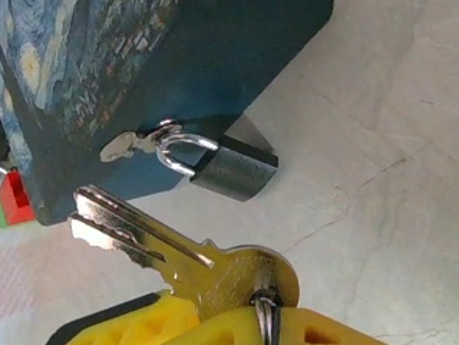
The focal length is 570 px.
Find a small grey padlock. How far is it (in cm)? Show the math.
Pixel: (233, 170)
Edges: (159, 141), (268, 182)
Apparent span = sqrt((268 - 159)^2 + (182 - 141)^2) = 116 px
Real span: about 5.1 cm
Distance = focal length * real span / apparent span = 570 * 5.1 / 116 = 25.1 cm
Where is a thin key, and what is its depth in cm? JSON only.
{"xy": [207, 275], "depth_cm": 10.4}
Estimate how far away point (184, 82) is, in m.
0.20
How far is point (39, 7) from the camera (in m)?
0.24
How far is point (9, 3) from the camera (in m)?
0.27
